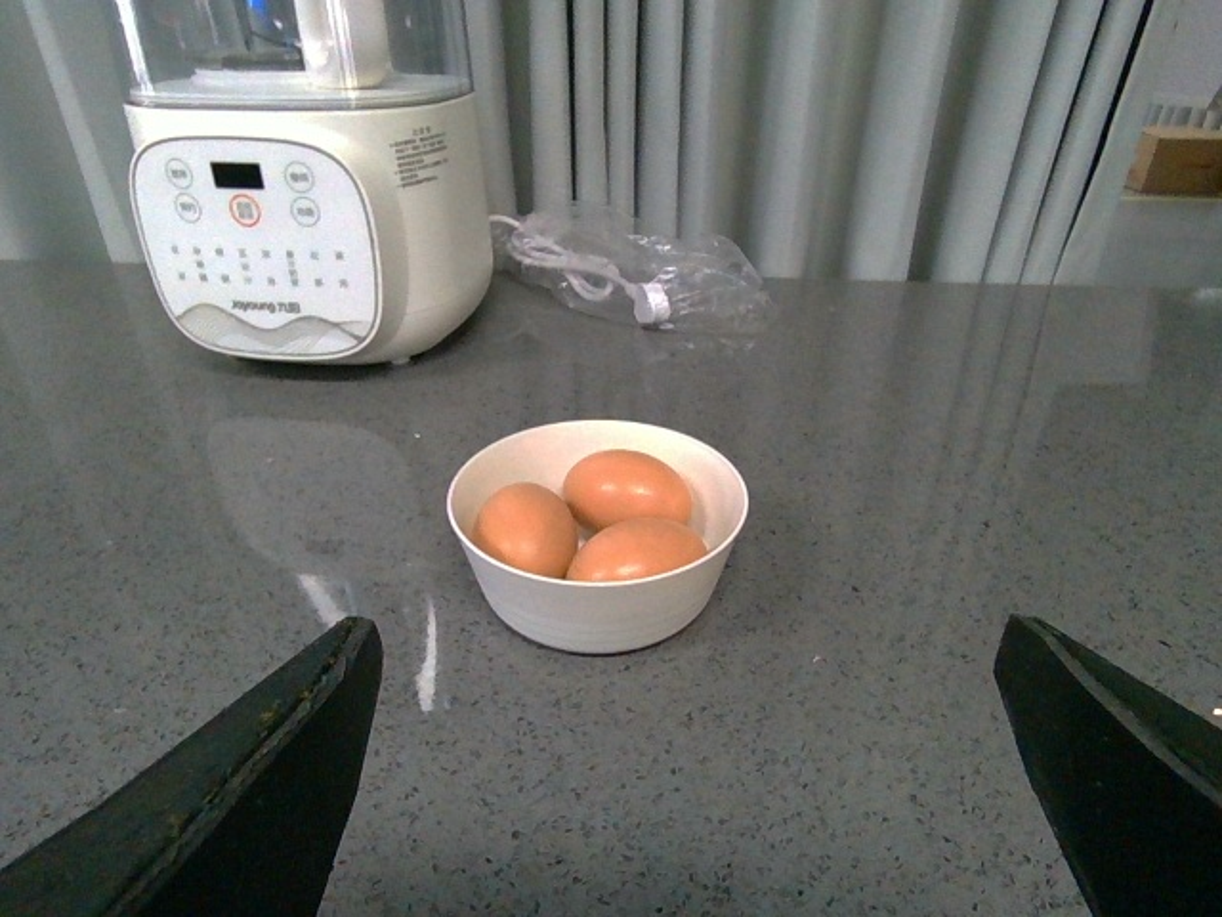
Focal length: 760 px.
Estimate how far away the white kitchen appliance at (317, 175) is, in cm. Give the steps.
True size: about 21.2 cm
Edges: (132, 191), (481, 161)
Size in pixels = sqrt((481 - 132)^2 + (191 - 161)^2) = 350 px
Depth = focal length * true size / size in pixels = 760 * 21.2 / 350 = 46.0 cm
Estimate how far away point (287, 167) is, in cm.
41.8
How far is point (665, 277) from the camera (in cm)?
58.5
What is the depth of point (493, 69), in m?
0.625
